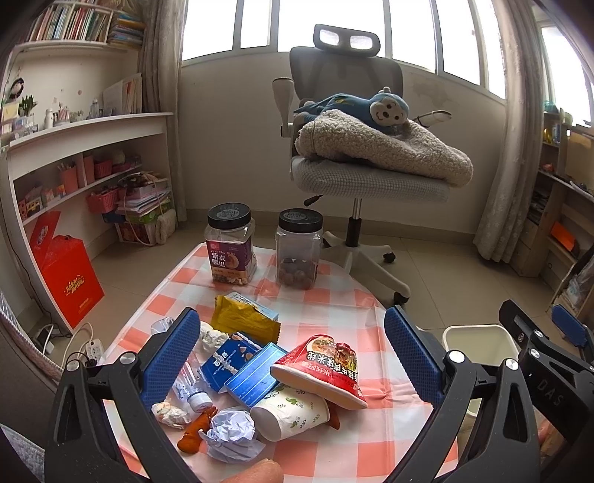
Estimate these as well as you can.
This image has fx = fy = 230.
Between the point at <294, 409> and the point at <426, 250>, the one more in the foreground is the point at <294, 409>.
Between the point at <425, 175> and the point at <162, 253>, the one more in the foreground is the point at <425, 175>.
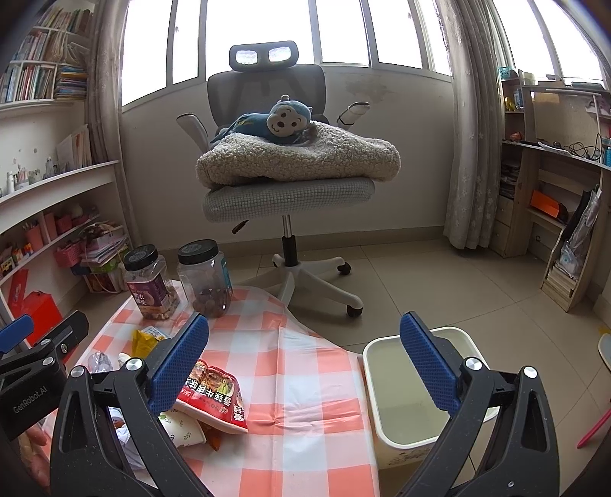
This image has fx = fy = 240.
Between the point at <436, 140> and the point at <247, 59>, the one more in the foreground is the point at <247, 59>.
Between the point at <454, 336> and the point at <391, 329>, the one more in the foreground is the point at <454, 336>.
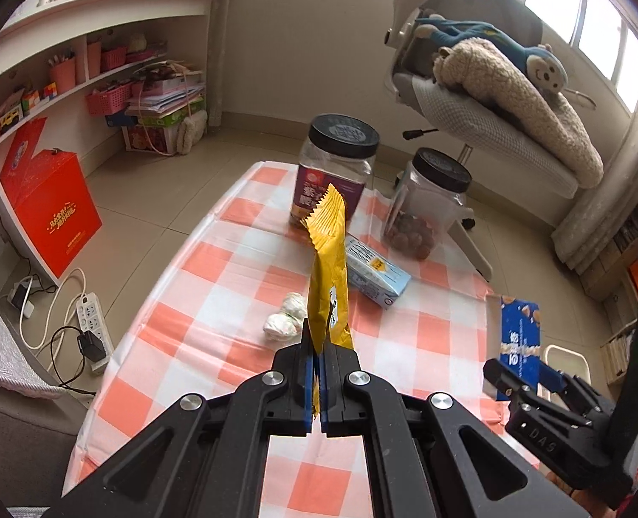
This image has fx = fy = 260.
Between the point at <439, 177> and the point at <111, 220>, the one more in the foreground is the point at <439, 177>.
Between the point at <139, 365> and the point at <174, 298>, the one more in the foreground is the point at <139, 365>.
